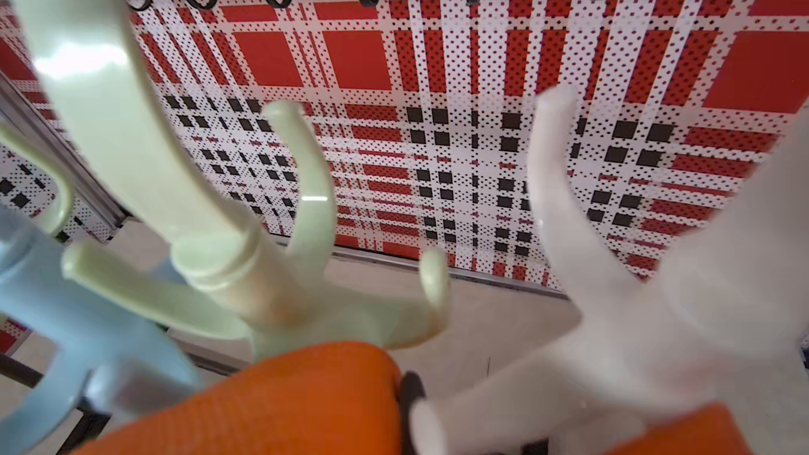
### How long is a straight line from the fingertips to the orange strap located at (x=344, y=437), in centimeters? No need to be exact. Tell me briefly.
It measures 3 cm.

